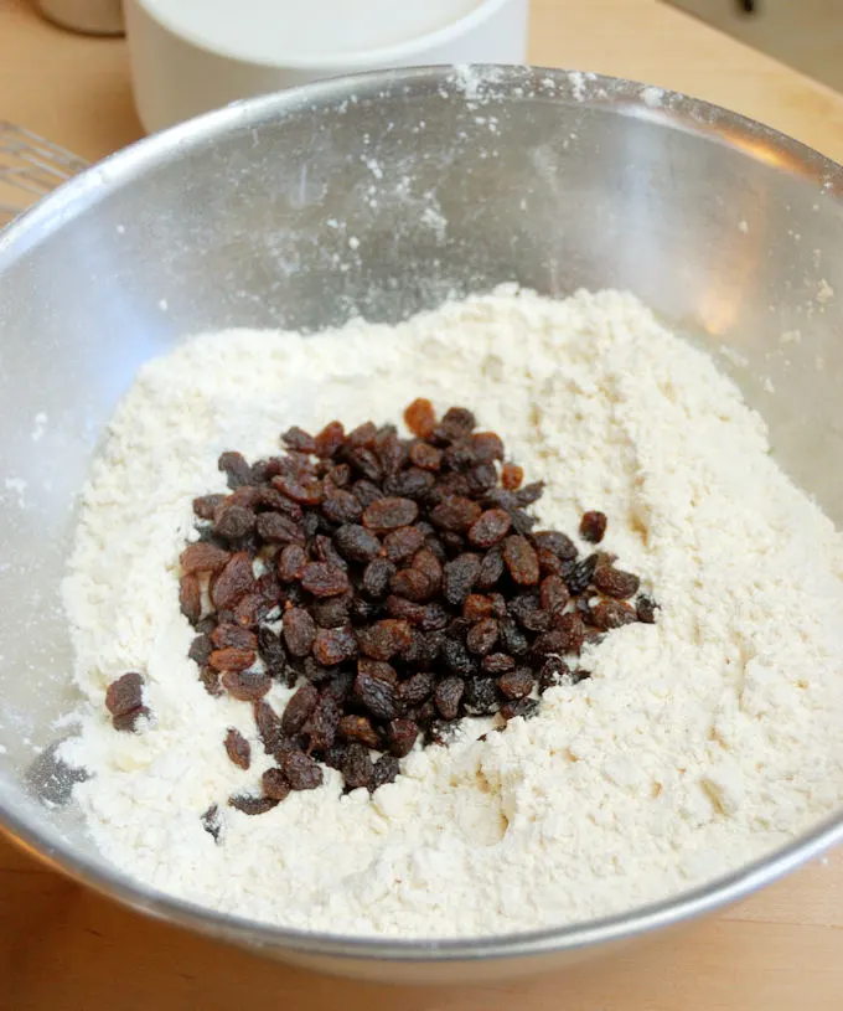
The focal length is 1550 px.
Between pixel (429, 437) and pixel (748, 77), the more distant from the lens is pixel (748, 77).
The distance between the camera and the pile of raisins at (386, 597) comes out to 44.2 cm.
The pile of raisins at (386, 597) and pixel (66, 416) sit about 10.6 cm from each other.
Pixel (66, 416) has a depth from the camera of 44.5 cm.
